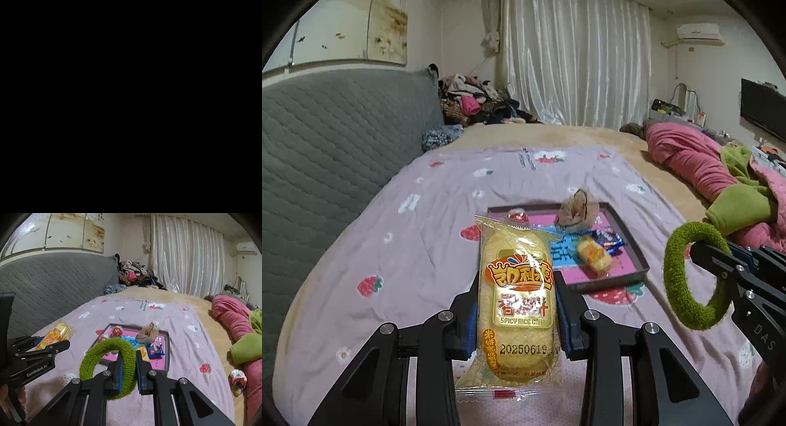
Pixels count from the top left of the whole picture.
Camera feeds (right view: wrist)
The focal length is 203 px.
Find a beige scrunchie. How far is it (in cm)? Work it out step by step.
Pixel: (578, 210)
Edges: (561, 203), (596, 218)
Apparent size = sqrt((596 - 561)^2 + (218 - 203)^2) = 38 px
Actual size: about 8.8 cm
Depth = focal length * actual size / apparent size = 203 * 8.8 / 38 = 47.0 cm
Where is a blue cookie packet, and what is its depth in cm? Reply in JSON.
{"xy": [609, 241], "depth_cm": 38.1}
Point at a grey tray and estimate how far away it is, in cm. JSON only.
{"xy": [632, 246], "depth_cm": 38.1}
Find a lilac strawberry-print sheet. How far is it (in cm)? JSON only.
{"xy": [426, 230], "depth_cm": 45.0}
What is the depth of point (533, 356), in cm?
7.2
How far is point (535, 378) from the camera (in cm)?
7.5
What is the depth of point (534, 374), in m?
0.073
